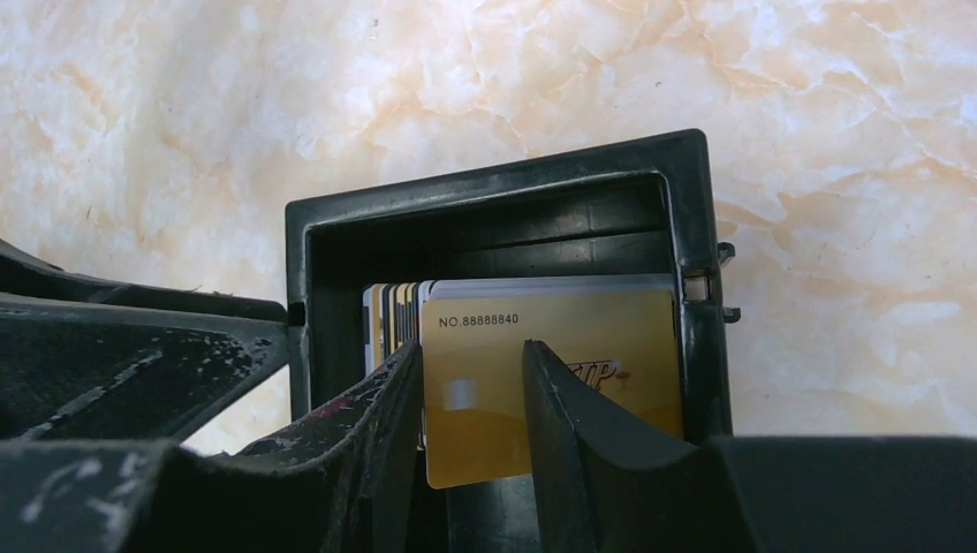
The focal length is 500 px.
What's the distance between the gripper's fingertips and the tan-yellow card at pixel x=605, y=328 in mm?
38
